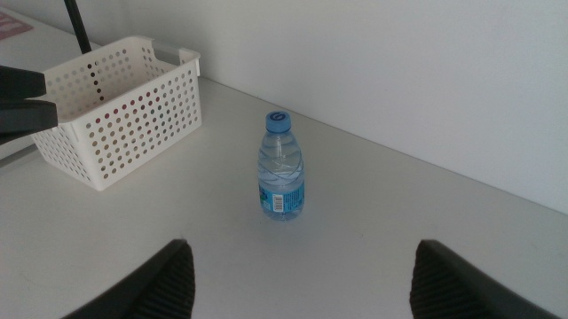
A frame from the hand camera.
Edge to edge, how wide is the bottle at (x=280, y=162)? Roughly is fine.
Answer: 6 centimetres
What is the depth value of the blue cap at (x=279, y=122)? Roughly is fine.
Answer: 48 centimetres
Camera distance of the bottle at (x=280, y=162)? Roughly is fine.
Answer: 50 centimetres
